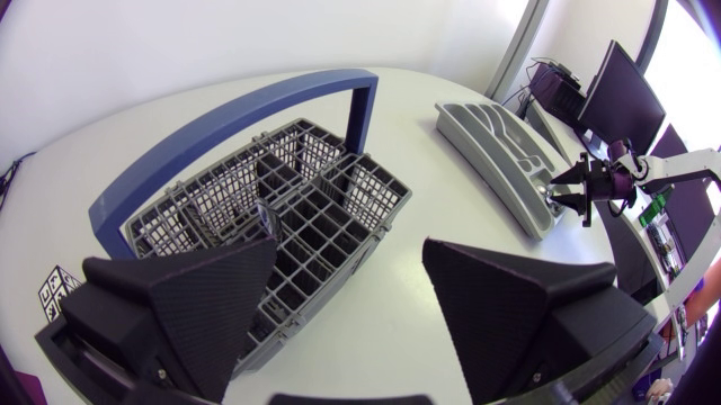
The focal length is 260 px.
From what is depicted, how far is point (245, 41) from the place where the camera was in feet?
1.620

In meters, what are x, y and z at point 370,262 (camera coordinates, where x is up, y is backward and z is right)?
(-0.098, -0.306, 0.025)

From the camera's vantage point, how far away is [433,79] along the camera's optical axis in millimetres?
770

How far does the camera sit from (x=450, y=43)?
0.820m

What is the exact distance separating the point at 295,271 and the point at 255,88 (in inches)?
19.21

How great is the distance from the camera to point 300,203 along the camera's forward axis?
0.199 m

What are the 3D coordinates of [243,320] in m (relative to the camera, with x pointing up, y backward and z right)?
(-0.048, -0.076, -0.037)

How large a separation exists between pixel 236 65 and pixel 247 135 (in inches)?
9.93

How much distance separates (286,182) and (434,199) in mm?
272

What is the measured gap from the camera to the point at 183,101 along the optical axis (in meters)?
0.449

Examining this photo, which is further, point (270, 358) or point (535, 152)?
point (535, 152)

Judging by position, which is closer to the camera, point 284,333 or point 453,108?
point 284,333

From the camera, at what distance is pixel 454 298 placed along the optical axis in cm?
8.0

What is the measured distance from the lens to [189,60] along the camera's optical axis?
44.8 cm

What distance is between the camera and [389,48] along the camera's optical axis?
0.724 m

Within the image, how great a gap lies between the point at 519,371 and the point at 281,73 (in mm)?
705

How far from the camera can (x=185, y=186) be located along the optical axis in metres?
0.184

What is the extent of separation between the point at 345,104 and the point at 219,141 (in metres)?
0.464

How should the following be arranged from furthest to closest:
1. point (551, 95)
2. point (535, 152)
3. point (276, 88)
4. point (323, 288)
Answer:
1. point (551, 95)
2. point (535, 152)
3. point (323, 288)
4. point (276, 88)

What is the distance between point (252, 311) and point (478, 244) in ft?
1.191

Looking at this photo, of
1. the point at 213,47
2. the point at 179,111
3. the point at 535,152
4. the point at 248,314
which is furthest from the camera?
the point at 535,152

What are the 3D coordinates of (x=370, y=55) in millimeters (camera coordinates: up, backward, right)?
(392, -712, 62)

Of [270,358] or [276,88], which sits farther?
[270,358]
